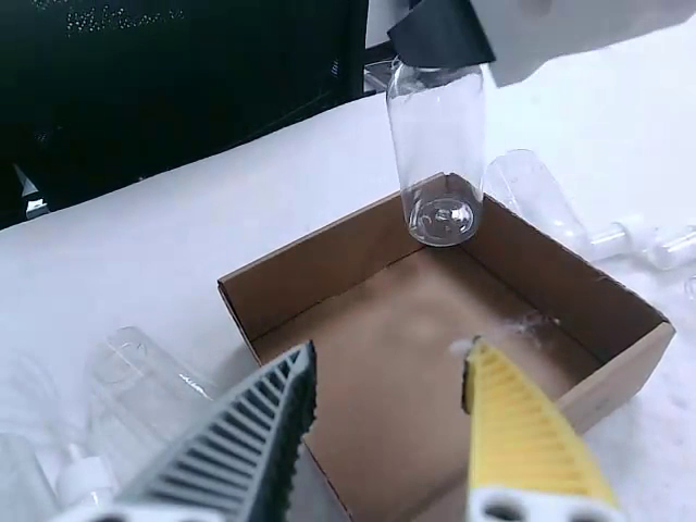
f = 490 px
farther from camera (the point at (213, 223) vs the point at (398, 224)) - The point at (213, 223)
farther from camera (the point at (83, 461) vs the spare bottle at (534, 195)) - The spare bottle at (534, 195)
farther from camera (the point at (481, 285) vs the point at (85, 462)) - The point at (481, 285)
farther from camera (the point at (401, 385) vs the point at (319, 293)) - The point at (319, 293)
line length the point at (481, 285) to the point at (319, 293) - 0.10 m
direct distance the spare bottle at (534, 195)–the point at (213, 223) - 0.25 m
